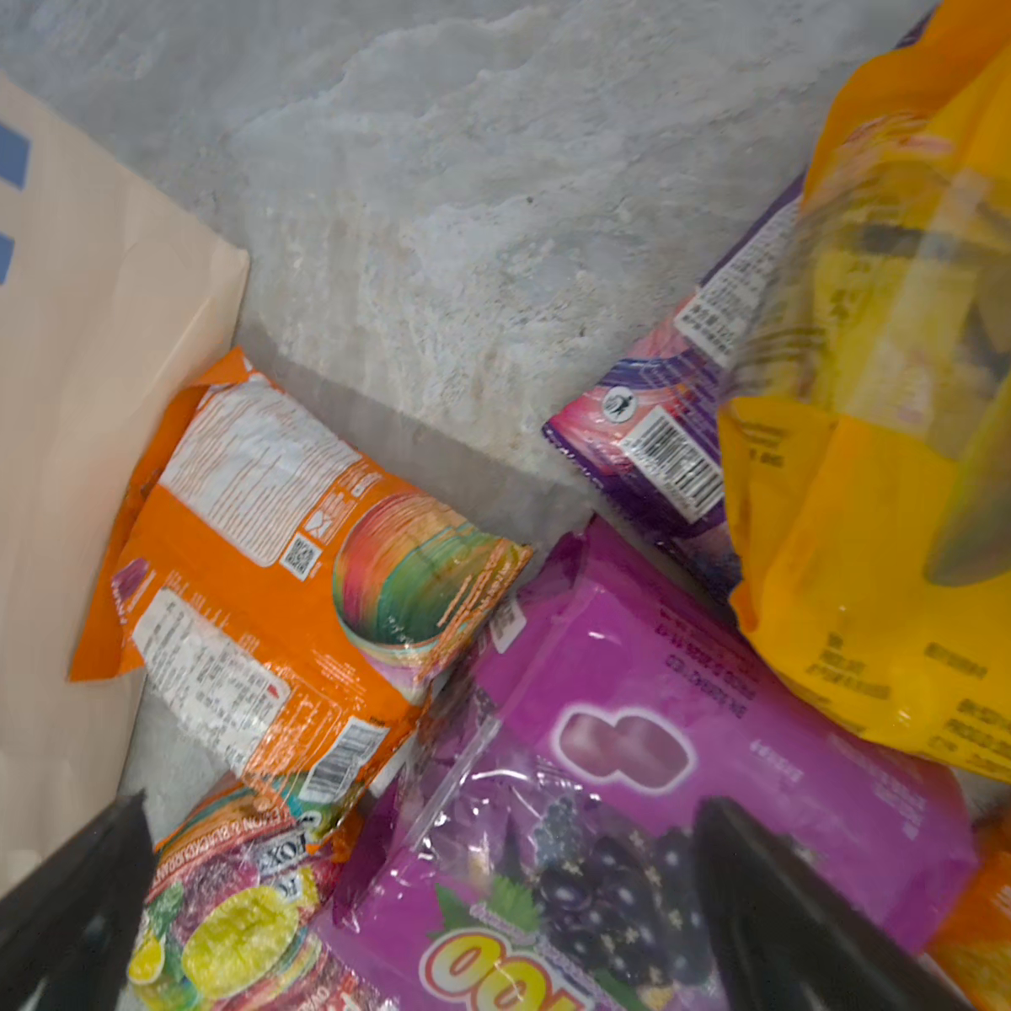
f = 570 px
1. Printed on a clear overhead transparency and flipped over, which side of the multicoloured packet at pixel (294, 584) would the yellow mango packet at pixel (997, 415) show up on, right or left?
left
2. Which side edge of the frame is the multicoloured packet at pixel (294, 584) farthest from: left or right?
right
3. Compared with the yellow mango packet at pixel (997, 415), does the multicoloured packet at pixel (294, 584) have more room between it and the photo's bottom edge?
no
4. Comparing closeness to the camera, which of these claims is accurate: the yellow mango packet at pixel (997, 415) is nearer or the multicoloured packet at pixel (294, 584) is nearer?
the yellow mango packet is nearer
